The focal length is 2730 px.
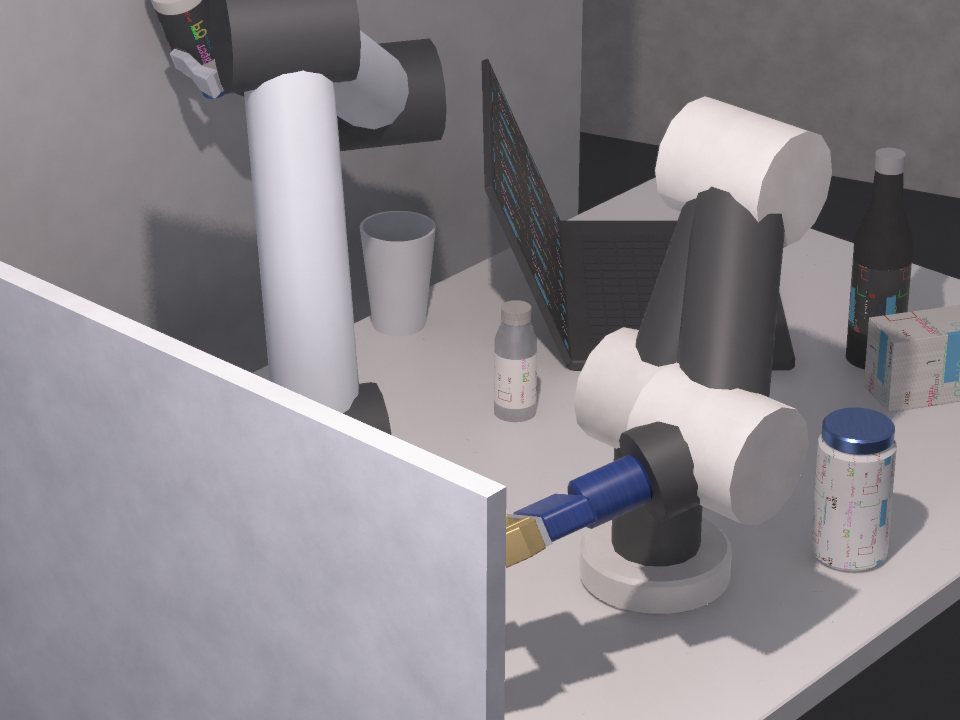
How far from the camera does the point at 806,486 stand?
2611 millimetres

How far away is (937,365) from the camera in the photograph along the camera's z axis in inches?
107.59

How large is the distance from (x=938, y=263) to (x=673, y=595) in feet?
8.18

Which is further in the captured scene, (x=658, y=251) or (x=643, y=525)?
(x=658, y=251)

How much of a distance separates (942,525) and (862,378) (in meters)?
0.29

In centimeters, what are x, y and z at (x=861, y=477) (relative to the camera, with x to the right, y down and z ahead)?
(33.8, 10.4, 242.3)

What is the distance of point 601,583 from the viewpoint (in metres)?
2.42

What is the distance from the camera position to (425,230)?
2.88 metres

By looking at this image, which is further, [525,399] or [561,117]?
[561,117]

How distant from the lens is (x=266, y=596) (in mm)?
2063

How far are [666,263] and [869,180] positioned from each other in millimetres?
2799

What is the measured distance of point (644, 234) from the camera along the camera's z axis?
3.09 m

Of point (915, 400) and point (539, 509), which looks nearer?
point (539, 509)

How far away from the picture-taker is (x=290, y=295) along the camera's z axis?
230.3cm

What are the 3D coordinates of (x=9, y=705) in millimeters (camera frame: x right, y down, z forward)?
(-409, 300, 2372)

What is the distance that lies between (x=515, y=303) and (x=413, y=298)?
20.4 cm

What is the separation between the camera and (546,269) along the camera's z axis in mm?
2872
